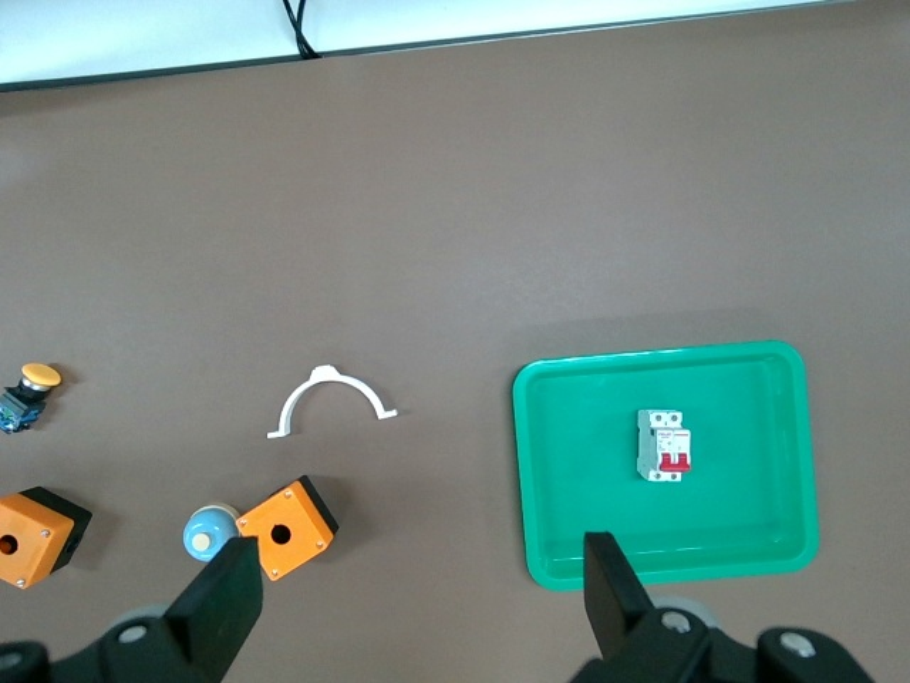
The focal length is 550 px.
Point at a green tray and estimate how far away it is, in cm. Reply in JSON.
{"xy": [741, 518], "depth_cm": 64.7}
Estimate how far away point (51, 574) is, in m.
0.655
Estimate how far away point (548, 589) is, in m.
0.650
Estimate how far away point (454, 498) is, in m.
0.651
